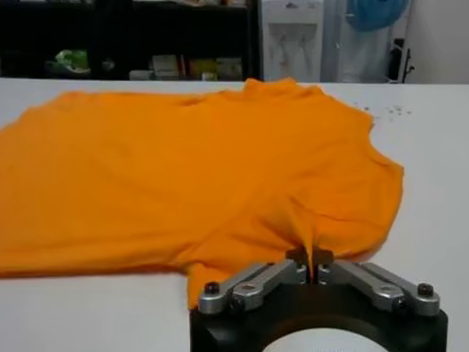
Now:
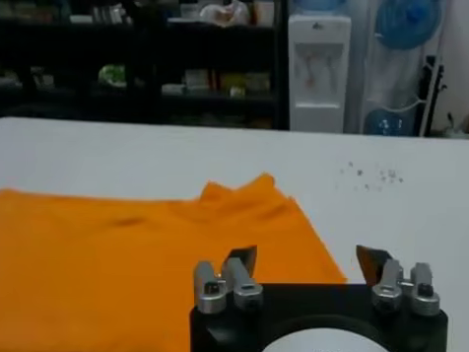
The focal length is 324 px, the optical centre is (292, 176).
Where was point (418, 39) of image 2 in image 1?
[388, 18]
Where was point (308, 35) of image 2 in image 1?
[282, 14]
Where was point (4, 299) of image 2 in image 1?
[9, 218]
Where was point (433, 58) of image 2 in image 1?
[401, 40]
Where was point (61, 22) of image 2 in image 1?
[8, 0]
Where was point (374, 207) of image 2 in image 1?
[390, 132]
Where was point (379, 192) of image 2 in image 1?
[391, 121]
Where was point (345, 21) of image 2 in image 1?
[318, 1]
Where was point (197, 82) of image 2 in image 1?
[165, 68]
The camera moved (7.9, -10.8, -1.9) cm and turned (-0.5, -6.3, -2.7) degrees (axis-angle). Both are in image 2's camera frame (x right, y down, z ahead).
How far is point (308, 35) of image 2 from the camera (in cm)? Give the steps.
In image 1: (282, 14)
Lens distortion: small
Corrected for the turn = (282, 14) rotated by (0.5, 6.3, 2.7) degrees = (325, 10)
Parallax in y = 10 - 35 = -25 px
Pixels from centre = 10 - 176 = -166 px
Depth = (focal length * move down - pixels from centre * move ahead) / parallax = (324 * (-10.8) - (-166) * (-1.9)) / (-25) = (-3499.2 - 315.4) / (-25) = -3814.6 / (-25) = 152.6 cm
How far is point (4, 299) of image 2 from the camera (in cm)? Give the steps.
In image 1: (9, 218)
Lens distortion: small
Corrected for the turn = (9, 218) rotated by (0.5, 6.3, 2.7) degrees = (65, 200)
Parallax in y = 200 - 299 = -99 px
Pixels from centre = 200 - 176 = 24 px
Depth = (focal length * move down - pixels from centre * move ahead) / parallax = (324 * (-10.8) - 24 * (-1.9)) / (-99) = (-3499.2 - (-45.6)) / (-99) = -3453.6 / (-99) = 34.9 cm
